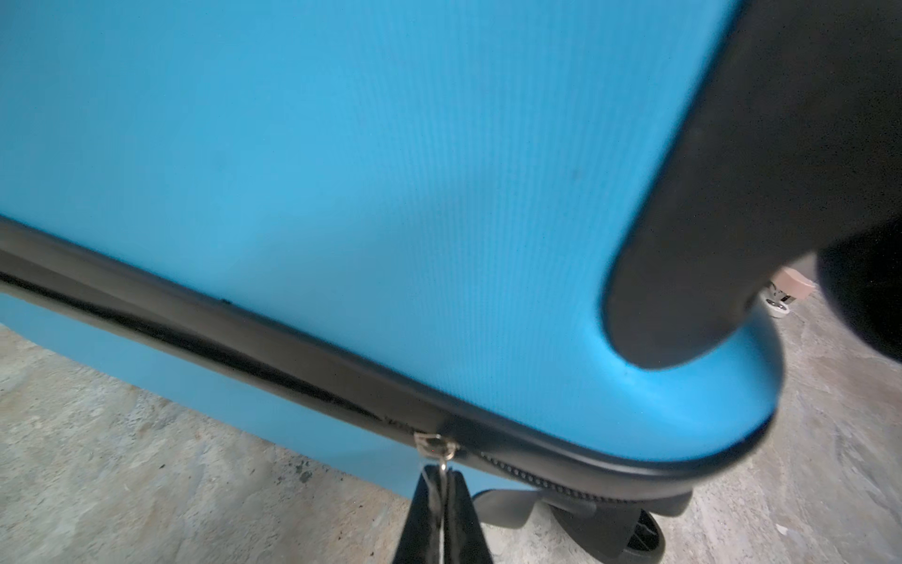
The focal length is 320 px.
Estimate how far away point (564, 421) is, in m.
0.072
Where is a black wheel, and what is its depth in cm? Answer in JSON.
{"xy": [599, 533], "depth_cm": 14.8}
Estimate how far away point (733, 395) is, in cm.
6.8
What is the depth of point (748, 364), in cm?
7.0
